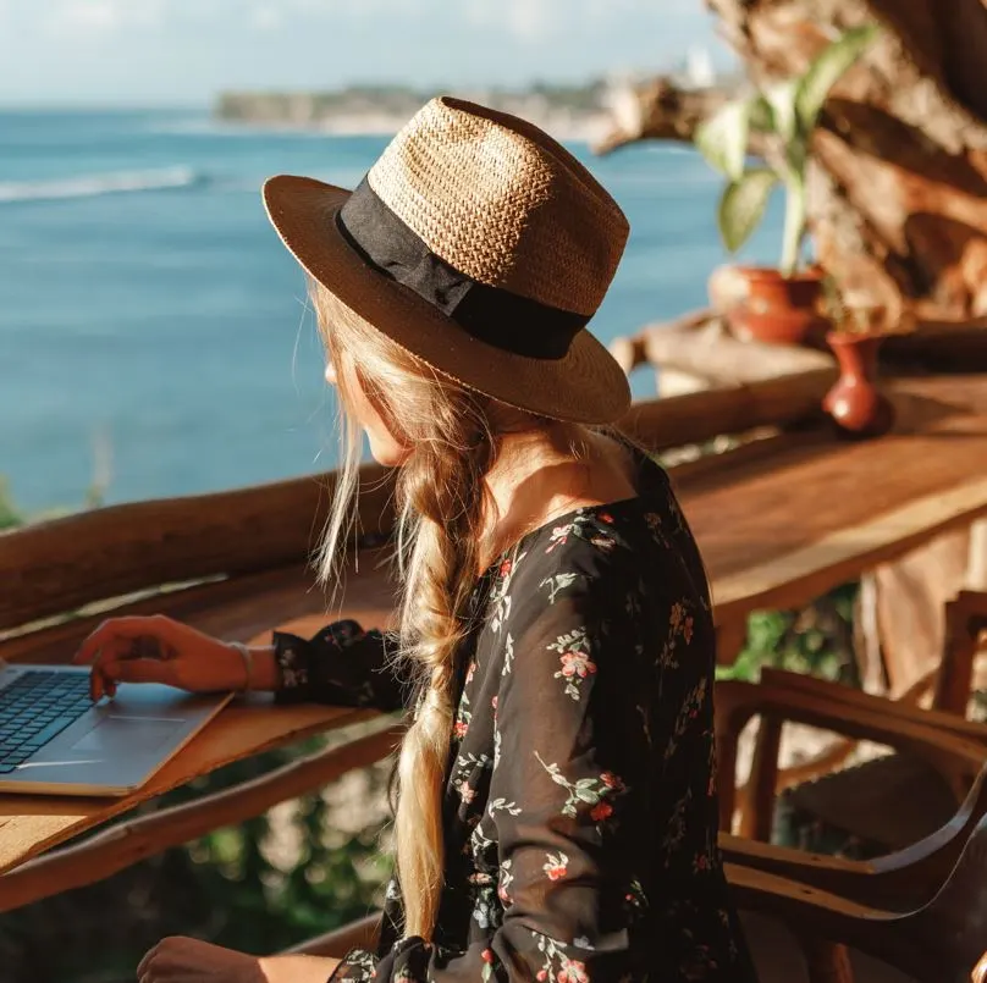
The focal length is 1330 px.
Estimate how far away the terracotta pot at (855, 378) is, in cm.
298.0
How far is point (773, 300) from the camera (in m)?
4.066
